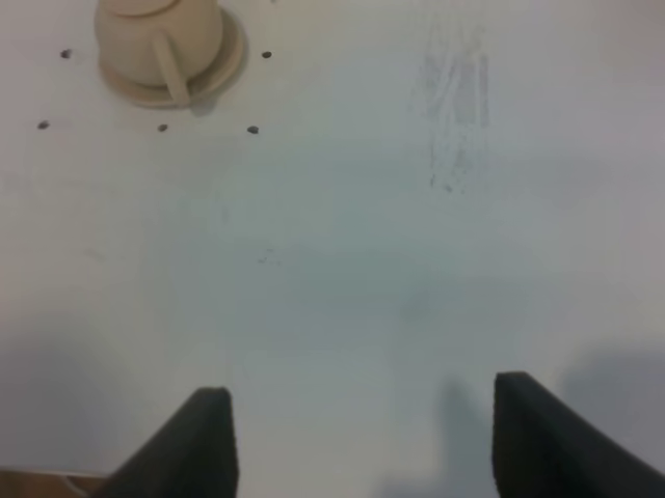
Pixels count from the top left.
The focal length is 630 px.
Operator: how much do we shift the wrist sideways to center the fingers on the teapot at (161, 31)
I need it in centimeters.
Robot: left: 10.4
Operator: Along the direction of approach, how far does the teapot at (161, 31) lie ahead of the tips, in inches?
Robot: 13.3
